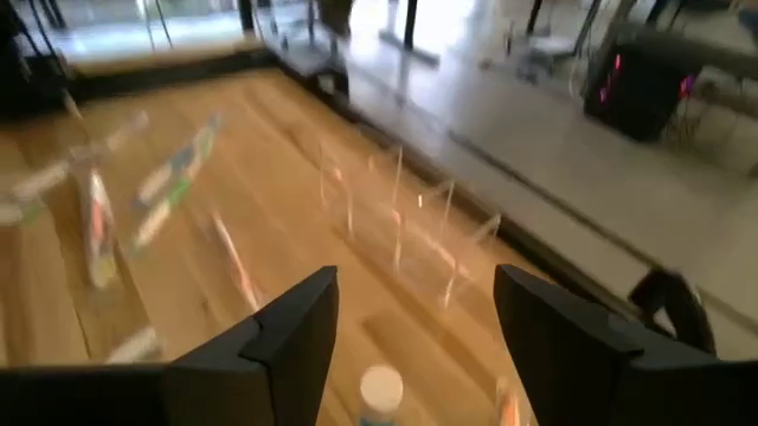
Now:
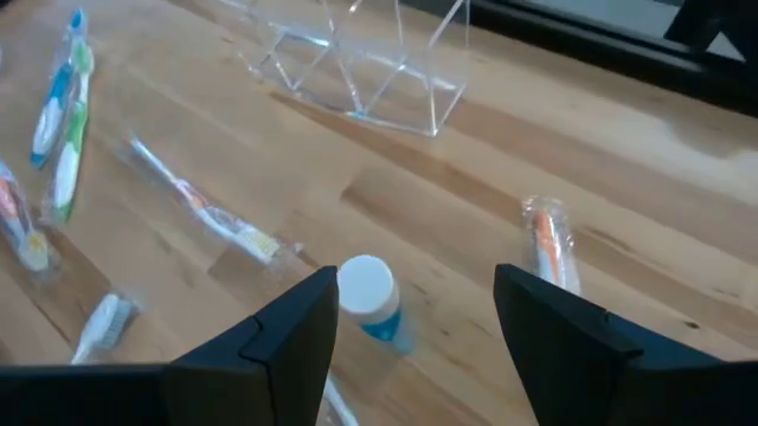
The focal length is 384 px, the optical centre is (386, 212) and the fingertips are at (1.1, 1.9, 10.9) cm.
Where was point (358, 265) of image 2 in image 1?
[378, 372]
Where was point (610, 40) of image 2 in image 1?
[589, 285]
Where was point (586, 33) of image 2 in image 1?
[574, 274]
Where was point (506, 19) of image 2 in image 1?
[522, 244]
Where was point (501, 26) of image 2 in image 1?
[517, 247]
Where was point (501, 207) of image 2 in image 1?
[481, 378]
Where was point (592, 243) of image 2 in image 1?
out of view
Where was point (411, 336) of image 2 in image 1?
out of view
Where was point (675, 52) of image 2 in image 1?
[630, 309]
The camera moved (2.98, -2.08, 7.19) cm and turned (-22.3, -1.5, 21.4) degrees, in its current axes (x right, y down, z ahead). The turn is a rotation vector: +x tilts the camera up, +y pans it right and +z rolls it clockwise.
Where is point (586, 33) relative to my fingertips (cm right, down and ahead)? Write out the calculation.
Same point in image 1: (574, 274)
Lens distortion: small, but the shift is too small to rely on once the turn is undone
Estimated depth: about 26.6 cm
Right of the camera: about 14.1 cm
Down from the camera: about -12.5 cm
From the fingertips = (right, down, depth) - fingertips = (14.1, -12.5, 26.6) - (1.1, 1.9, 10.9) = (13.0, -14.4, 15.7) cm
Between the fingers? no
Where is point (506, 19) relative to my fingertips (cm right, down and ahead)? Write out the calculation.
Same point in image 1: (522, 244)
Lens distortion: small, but the shift is too small to rely on once the turn is undone
Estimated depth: about 28.9 cm
Right of the camera: about 9.1 cm
Down from the camera: about -14.7 cm
From the fingertips = (right, down, depth) - fingertips = (9.1, -14.7, 28.9) - (1.1, 1.9, 10.9) = (8.0, -16.6, 18.0) cm
Between the fingers? no
